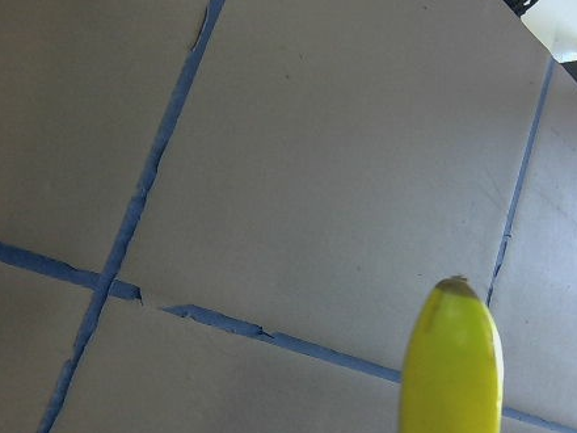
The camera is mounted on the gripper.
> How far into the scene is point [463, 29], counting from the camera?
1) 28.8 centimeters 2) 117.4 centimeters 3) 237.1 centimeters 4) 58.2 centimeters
4
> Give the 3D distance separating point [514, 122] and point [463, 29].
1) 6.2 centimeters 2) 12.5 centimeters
2
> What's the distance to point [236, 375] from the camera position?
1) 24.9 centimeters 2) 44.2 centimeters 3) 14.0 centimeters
2
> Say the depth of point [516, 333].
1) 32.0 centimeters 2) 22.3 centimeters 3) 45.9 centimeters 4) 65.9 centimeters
4
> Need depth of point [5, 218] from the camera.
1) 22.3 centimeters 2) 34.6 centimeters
2
